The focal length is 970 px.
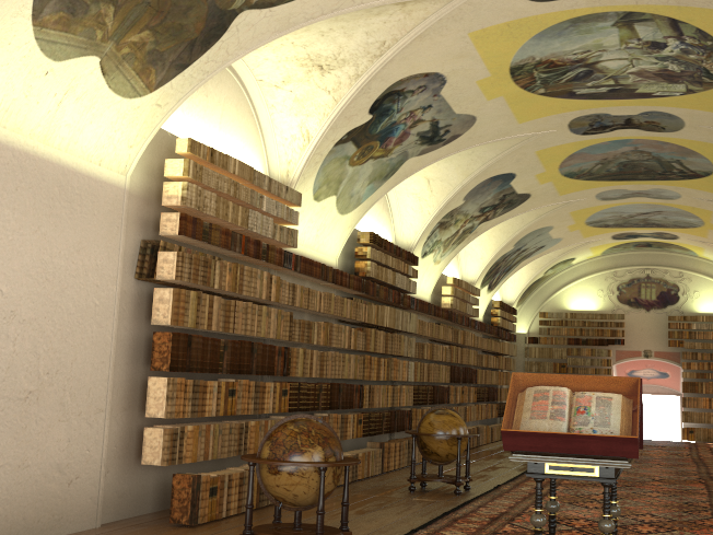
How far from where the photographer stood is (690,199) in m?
27.6

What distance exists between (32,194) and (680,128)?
48.0ft

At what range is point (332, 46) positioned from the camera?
47.9ft

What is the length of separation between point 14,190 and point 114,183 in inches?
72.8

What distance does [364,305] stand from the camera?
1938 centimetres

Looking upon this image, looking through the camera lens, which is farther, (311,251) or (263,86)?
(311,251)

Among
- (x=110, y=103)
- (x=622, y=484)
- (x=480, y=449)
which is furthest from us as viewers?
(x=480, y=449)

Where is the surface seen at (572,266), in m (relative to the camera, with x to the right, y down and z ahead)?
(8.93, -0.05, 39.79)

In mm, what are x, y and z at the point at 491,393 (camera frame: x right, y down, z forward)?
(4600, 4270, 33002)

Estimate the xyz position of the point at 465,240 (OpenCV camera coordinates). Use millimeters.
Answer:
(3025, -762, 26819)

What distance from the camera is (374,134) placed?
17162 millimetres

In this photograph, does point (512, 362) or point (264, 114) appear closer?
point (264, 114)

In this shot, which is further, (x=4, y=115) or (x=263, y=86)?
(x=263, y=86)

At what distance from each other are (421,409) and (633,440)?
15195mm

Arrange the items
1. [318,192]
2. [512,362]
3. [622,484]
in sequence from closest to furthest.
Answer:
[318,192], [622,484], [512,362]

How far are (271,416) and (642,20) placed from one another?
8.52 m

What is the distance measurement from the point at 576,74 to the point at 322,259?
5873 mm

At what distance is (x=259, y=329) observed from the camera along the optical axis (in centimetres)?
1450

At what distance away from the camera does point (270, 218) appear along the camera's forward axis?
14807mm

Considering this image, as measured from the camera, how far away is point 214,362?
43.0ft

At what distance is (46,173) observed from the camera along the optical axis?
10.5m

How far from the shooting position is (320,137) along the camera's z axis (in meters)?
15.9

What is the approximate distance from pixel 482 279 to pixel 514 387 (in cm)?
2235
